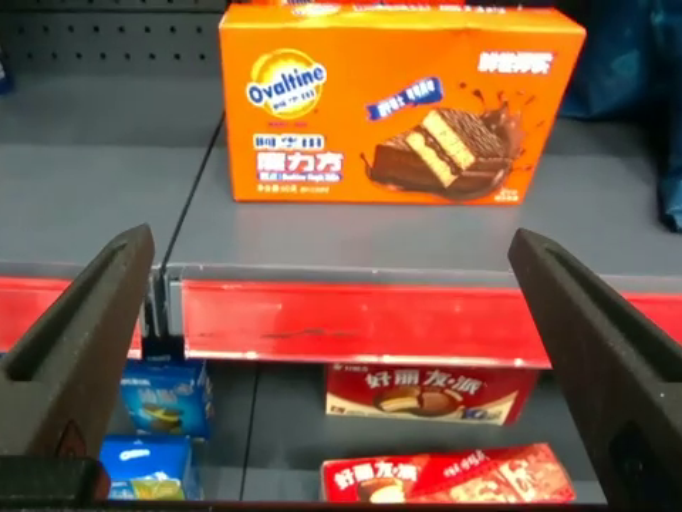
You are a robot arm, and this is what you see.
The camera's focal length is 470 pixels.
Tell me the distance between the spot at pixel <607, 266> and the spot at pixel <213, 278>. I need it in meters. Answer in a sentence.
The straight-line distance between the spot at pixel <607, 266> and the spot at pixel <213, 278> is 0.213 meters.
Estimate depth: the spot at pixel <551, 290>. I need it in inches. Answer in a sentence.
From where the picture was taken, the spot at pixel <551, 290> is about 4.3 inches away.
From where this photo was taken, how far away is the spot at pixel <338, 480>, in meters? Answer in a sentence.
In camera coordinates, the spot at pixel <338, 480> has a depth of 0.468 meters.
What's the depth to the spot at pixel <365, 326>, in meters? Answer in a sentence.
In camera coordinates, the spot at pixel <365, 326> has a depth of 0.248 meters.
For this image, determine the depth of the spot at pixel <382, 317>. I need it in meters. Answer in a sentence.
Seen from the camera, the spot at pixel <382, 317> lies at a depth of 0.247 meters.
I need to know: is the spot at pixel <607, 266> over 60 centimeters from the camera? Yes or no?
No.
